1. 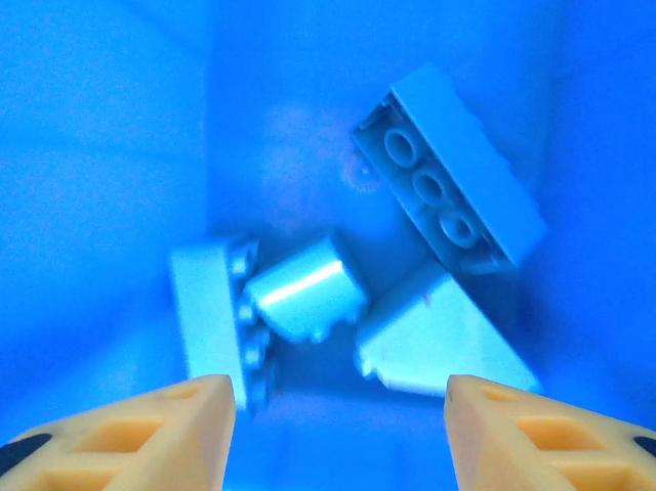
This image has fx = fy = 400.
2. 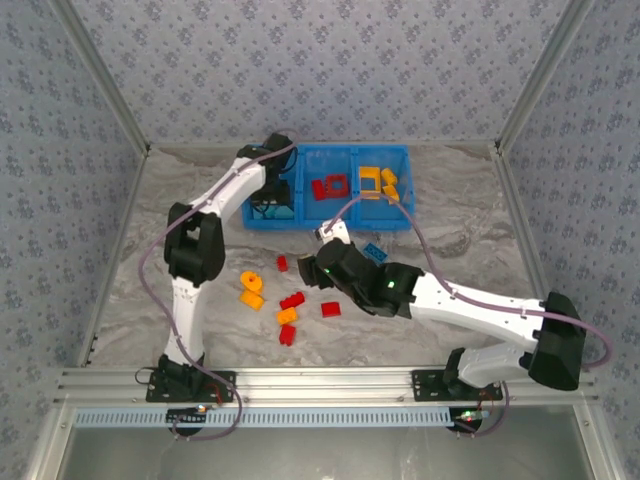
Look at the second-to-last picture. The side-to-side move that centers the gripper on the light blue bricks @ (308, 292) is 10 mm left.
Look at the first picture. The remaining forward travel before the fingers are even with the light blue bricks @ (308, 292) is 41 mm.
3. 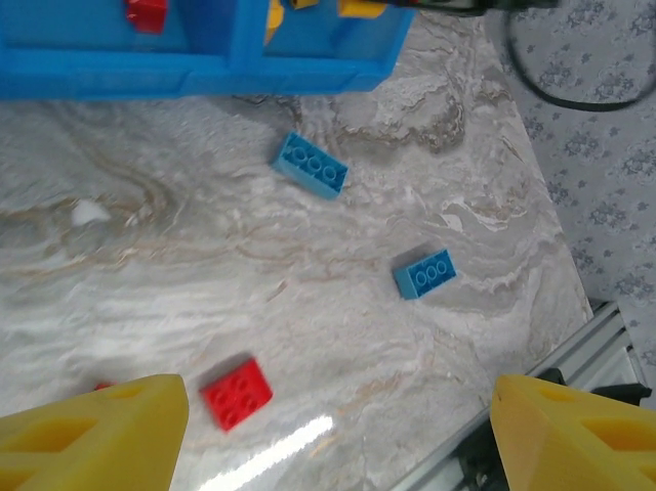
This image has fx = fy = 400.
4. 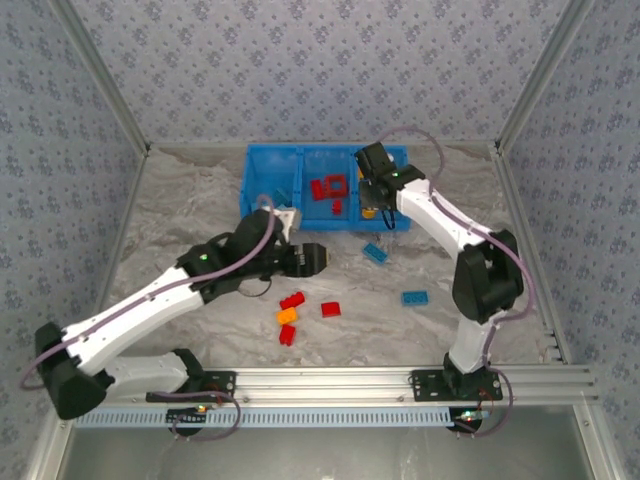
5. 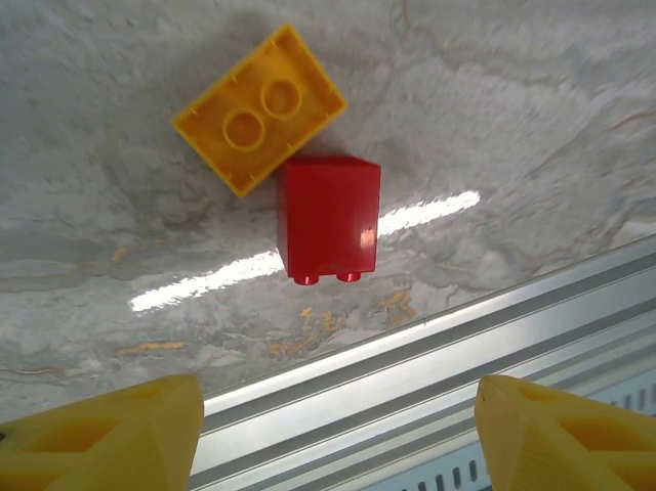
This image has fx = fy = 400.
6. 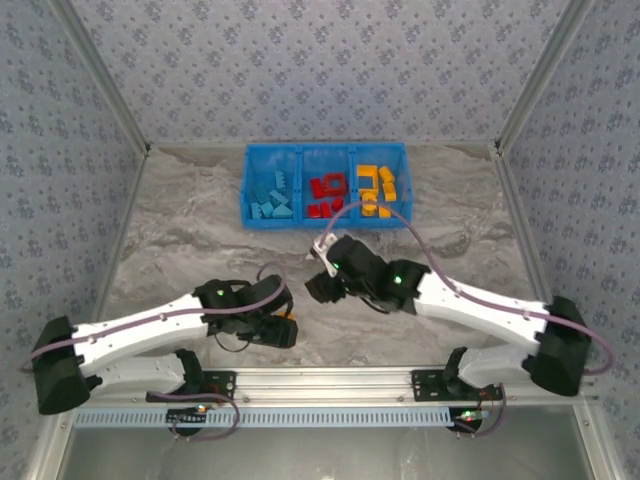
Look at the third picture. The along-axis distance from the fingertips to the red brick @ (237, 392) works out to 141 mm.
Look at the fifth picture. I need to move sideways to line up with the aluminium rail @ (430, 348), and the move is 47 mm right.
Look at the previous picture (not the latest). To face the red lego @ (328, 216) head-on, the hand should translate 3 mm left and 23 mm up.
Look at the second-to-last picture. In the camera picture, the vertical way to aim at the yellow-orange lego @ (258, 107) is up.
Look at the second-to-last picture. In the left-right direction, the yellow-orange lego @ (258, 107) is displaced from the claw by 26 mm left.
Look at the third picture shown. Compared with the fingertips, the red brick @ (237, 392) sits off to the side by 70 mm left.
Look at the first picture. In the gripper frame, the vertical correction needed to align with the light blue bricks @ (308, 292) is 3 mm up.
